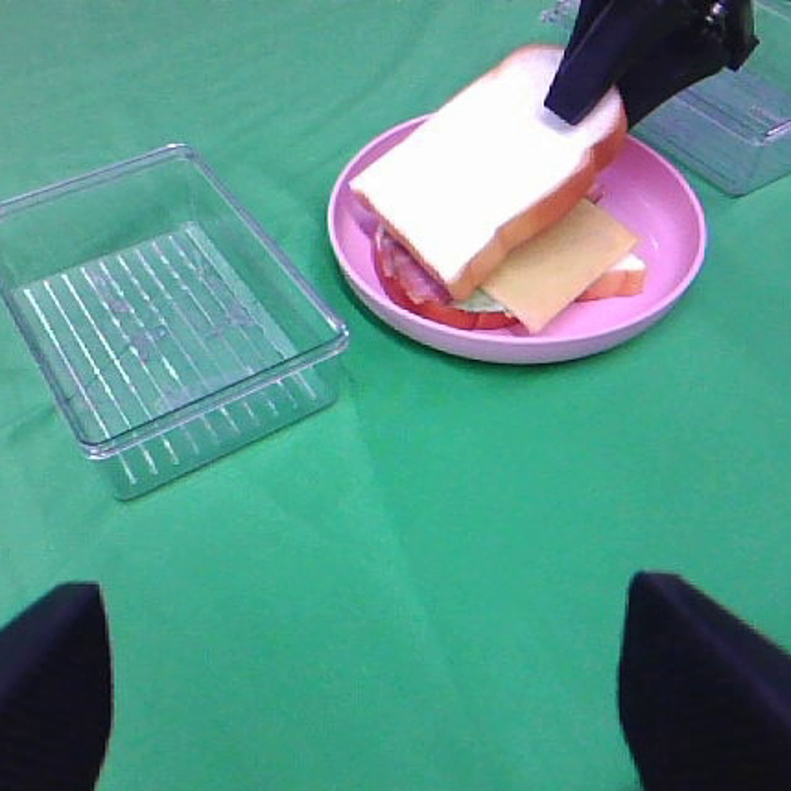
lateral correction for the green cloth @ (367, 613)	right by 0.6 cm
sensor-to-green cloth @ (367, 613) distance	39.2 cm
